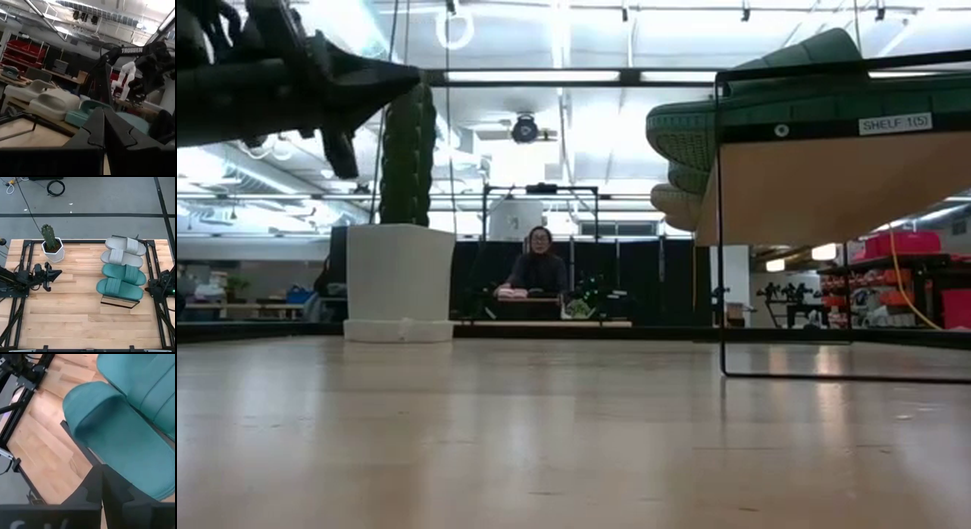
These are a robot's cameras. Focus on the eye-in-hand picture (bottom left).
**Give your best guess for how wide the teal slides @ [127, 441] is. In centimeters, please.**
8.7 cm

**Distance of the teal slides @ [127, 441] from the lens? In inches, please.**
9.2 in

